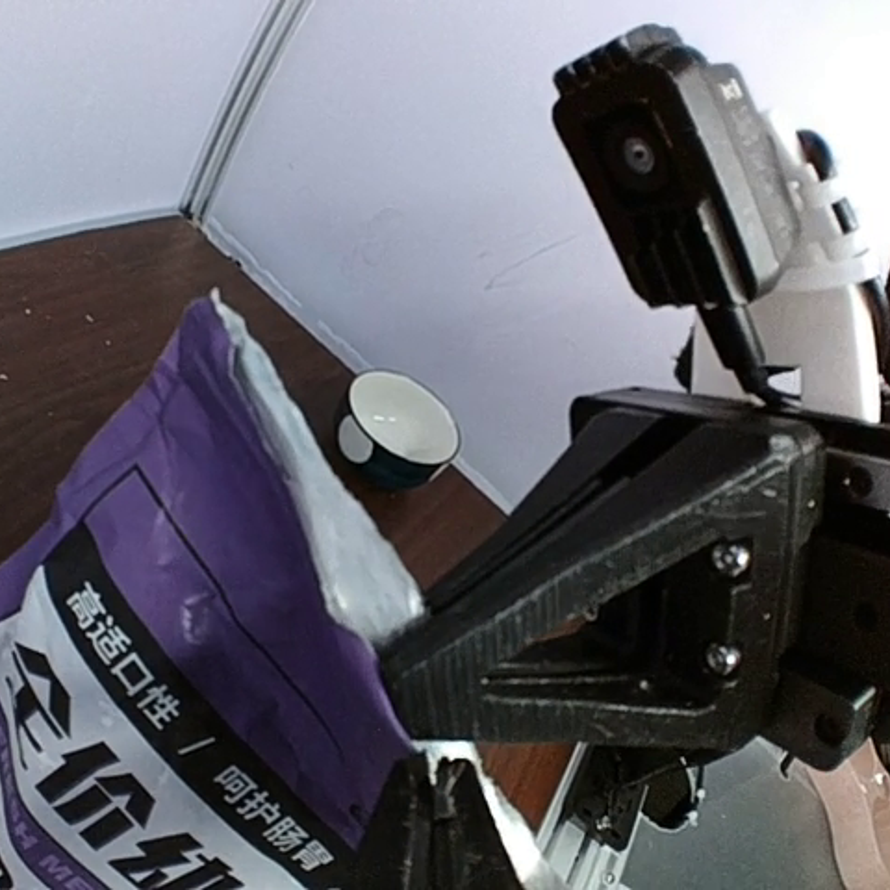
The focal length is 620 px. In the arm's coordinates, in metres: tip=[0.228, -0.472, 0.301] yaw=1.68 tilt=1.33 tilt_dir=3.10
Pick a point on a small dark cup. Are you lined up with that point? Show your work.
Small dark cup: pixel (395, 427)
Spot straight below the gripper: (339, 835)
Offset right in the image ≈ 0.085 m
Offset up in the image ≈ 0.389 m
Image right, in the arm's axes = (cos(yaw), sin(yaw)) = (cos(1.68), sin(1.68)) = (-0.109, 0.994)
Image up, in the arm's axes = (-sin(yaw), cos(yaw)) = (-0.994, -0.109)
Move = offset right * image right + offset up * image up = 0.085 * (-0.109, 0.994) + 0.389 * (-0.994, -0.109) = (-0.396, 0.042) m
Goal = tip + move = (0.228, -0.472) + (-0.396, 0.042) = (-0.168, -0.430) m
Distance to move = sqrt((-0.396)^2 + 0.042^2) = 0.398 m
Lined up (within 0.02 m)? 0.398 >= 0.02, so no
